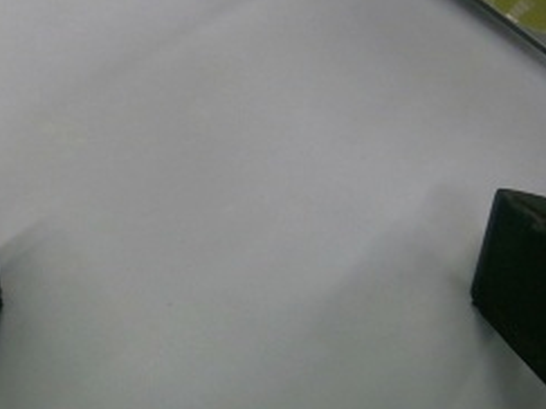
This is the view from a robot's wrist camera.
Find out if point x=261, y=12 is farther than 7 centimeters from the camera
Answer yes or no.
Yes
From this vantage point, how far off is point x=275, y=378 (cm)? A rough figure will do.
It's roughly 9 centimeters from the lens.
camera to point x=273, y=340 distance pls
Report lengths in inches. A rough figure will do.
4 inches, roughly.
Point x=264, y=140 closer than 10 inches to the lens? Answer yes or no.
Yes
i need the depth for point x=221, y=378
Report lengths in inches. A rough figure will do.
Depth: 3 inches.
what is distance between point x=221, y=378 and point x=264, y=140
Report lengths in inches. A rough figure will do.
Around 2 inches.
